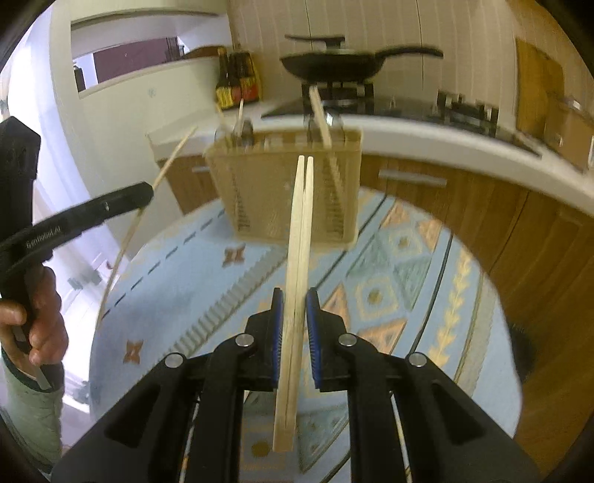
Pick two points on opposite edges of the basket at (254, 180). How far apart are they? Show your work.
Physical size ≈ 15.6 cm
Opposite edges: (280, 243), (284, 130)
Apparent size = √((284 - 280)² + (243 - 130)²) = 113 px
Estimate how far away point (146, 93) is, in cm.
46.9
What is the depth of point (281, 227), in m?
0.30
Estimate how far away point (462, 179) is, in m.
0.36
